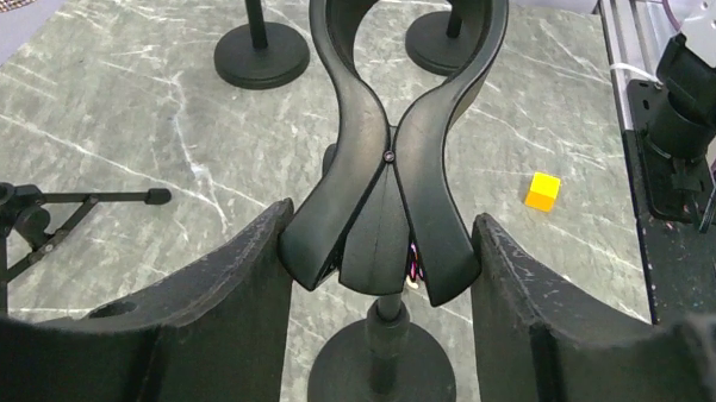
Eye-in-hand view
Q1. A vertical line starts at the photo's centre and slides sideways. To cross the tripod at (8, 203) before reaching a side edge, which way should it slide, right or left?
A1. left

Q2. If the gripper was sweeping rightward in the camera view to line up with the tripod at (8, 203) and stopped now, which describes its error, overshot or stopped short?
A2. overshot

